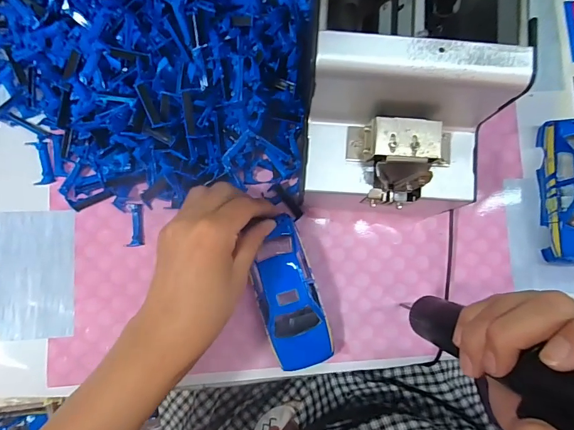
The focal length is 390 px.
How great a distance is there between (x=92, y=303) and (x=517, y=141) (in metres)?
0.409

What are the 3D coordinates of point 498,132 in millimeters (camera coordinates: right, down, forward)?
(199, -77, 359)

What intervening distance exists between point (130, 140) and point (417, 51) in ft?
0.761

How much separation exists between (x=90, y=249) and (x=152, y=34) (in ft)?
0.613

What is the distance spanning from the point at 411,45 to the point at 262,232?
0.165m

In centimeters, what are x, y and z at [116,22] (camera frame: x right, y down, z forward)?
(-13.7, -15.5, 32.4)

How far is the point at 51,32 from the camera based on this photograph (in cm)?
32.8

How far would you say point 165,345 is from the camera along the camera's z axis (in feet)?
0.791

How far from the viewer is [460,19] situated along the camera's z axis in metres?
0.285

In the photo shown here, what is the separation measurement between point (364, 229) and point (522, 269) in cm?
14.6

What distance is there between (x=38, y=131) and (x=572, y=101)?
0.487 metres

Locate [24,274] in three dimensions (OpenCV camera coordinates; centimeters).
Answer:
(-22.1, 5.1, 33.3)

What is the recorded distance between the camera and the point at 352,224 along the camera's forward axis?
1.146 feet

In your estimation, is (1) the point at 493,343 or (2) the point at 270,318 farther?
(2) the point at 270,318

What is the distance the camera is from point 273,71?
1.078 feet

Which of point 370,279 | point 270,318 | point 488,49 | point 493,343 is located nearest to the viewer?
point 493,343

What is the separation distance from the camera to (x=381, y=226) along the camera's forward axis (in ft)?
1.127

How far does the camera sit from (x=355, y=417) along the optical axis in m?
0.424

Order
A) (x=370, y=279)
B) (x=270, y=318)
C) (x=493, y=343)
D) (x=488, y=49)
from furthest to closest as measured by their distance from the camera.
1. (x=370, y=279)
2. (x=270, y=318)
3. (x=488, y=49)
4. (x=493, y=343)

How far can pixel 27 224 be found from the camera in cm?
33.9

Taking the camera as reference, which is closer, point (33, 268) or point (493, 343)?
point (493, 343)

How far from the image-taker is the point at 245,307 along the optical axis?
1.116 ft

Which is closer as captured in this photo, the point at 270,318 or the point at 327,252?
the point at 270,318
